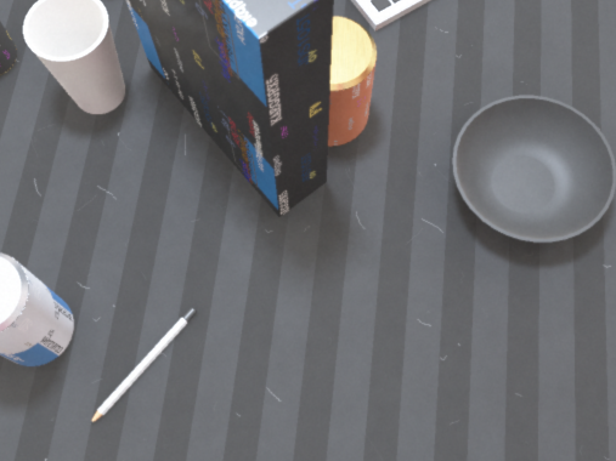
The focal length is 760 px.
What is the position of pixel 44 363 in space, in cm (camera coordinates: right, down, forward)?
(-22.6, 11.4, 64.8)

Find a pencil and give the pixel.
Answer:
[145,364]

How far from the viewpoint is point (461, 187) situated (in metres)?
0.664

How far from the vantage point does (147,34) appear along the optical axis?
0.673 meters

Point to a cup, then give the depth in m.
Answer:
(69, 35), 0.701 m

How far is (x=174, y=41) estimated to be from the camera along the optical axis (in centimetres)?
60.8

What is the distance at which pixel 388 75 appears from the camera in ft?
2.470

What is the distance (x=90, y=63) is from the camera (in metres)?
0.651

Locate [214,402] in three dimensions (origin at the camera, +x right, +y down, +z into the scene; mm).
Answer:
(-79, 146, 642)

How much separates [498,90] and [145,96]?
34.8 centimetres

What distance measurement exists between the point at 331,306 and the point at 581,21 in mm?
394

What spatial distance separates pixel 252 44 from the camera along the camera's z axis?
0.451m

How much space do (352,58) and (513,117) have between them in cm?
17.6

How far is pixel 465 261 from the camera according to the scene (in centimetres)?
68.5

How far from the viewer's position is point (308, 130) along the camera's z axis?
58.7 centimetres
